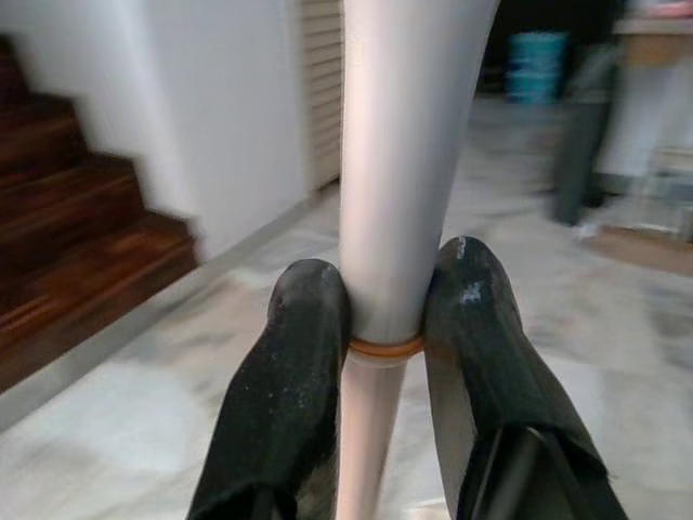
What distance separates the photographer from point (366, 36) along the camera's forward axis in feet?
0.210

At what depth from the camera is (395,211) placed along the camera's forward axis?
3.25 inches

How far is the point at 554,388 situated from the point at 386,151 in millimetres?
51

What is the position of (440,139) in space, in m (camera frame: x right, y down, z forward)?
(0.016, -0.020, 0.076)

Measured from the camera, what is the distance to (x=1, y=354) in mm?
903

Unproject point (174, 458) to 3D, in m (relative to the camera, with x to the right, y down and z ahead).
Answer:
(-0.352, 0.406, 0.880)

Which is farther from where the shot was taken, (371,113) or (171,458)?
(171,458)

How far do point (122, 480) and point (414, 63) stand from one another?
3.341ft

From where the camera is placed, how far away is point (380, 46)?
0.212ft

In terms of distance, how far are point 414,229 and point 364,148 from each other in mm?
19

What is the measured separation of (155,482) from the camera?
0.846 meters

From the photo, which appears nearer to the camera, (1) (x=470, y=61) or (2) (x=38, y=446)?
(1) (x=470, y=61)

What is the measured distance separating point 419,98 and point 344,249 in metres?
0.033

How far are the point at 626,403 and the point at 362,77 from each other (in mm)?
1114

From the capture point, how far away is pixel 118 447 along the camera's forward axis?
2.962 feet

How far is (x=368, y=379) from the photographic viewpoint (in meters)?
0.103

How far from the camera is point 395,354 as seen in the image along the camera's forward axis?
3.80 inches

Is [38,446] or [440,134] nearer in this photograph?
[440,134]

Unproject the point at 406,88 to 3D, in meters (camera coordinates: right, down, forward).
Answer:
(0.009, -0.026, 0.069)

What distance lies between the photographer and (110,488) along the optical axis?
0.842 m
